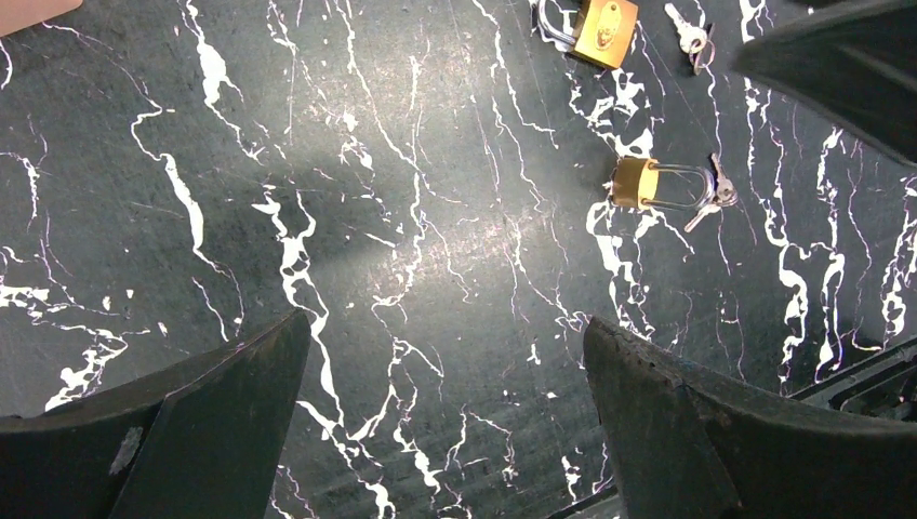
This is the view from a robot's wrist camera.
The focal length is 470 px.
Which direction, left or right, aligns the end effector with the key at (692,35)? right
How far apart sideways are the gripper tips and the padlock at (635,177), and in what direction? right by 11.3 centimeters
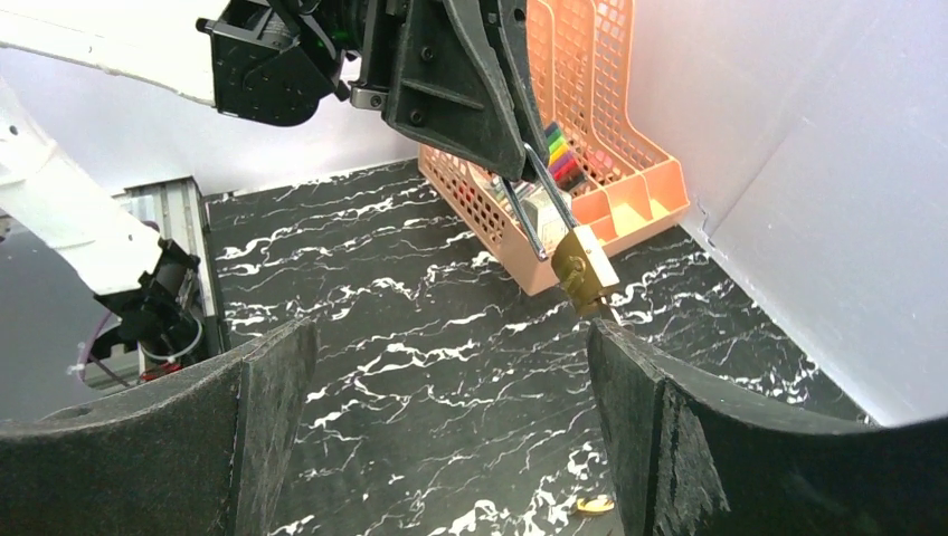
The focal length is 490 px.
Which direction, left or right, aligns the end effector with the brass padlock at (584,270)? right
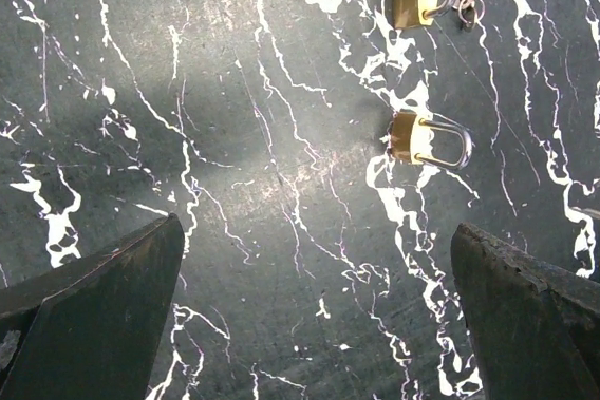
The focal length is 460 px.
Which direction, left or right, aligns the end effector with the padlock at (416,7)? right
